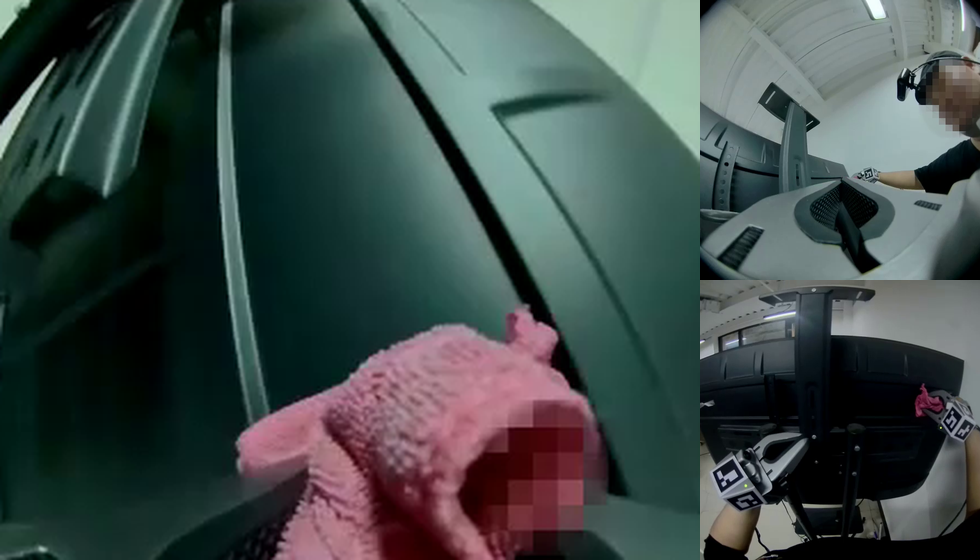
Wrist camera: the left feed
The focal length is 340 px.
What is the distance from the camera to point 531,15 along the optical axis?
18.3 centimetres

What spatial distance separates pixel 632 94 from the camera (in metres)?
0.143

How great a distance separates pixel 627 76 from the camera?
4.441ft

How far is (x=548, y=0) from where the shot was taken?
1.654 metres

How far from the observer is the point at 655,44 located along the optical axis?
3.463 feet

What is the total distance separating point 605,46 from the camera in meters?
1.405
